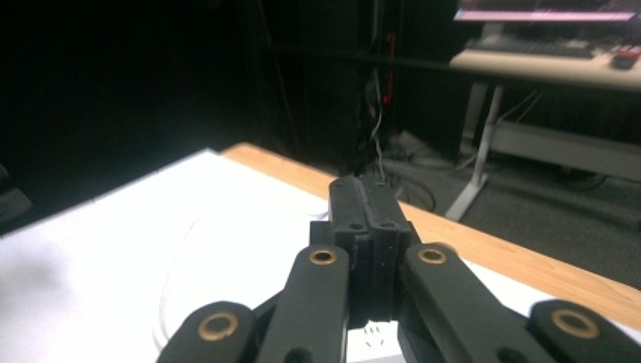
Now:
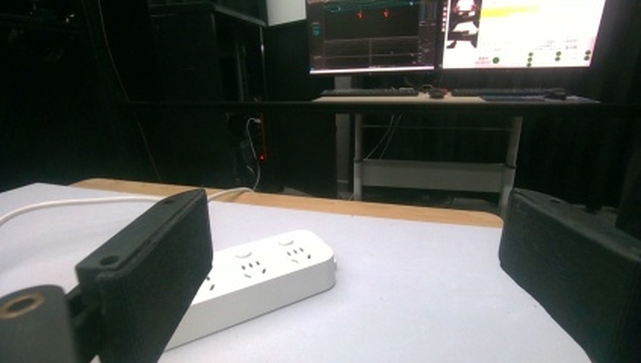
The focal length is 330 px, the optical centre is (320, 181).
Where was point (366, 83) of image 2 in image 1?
[524, 29]
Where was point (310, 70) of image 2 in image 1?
[457, 11]
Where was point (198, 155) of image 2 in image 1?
[325, 96]
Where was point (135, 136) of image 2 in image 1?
[272, 77]
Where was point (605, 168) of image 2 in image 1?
out of view
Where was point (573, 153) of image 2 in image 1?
out of view
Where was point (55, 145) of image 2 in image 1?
[210, 84]
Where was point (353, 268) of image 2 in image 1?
hidden
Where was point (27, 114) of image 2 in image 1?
[193, 56]
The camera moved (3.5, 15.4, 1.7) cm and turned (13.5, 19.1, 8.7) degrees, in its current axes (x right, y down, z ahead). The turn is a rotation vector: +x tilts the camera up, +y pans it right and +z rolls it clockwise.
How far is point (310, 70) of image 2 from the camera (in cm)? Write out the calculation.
In image 1: (457, 11)
Lens distortion: small
Corrected for the turn = (457, 11) rotated by (-13.5, -19.1, -8.7) degrees = (316, 100)
Shift in y = 100 − 70 = 30 px
Pixels from centre = 100 − 181 = -81 px
Depth = (focal length × move down − pixels from centre × move ahead) ÷ shift = (330 × 15.4 − (-81) × 1.7) ÷ 30 = (5082 − (-137.7)) ÷ 30 = 5219.7 ÷ 30 = 174.0 cm
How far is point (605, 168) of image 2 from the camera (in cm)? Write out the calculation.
In image 1: out of view, so can't triangulate
Depth ≈ 197.1 cm
